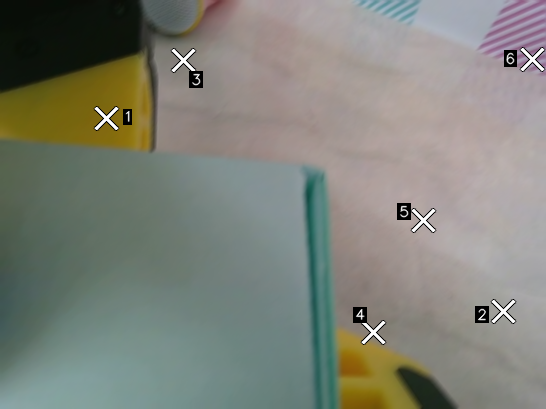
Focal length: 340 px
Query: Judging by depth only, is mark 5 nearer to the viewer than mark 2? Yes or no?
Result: no
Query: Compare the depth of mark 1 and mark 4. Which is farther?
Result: mark 4
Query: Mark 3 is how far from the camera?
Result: approximately 27.5 centimeters
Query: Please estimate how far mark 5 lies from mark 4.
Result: approximately 7.7 centimeters
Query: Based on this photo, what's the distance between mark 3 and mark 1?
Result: approximately 21.5 centimeters
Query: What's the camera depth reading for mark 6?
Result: approximately 36.9 centimeters
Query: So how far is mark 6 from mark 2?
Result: approximately 35.3 centimeters
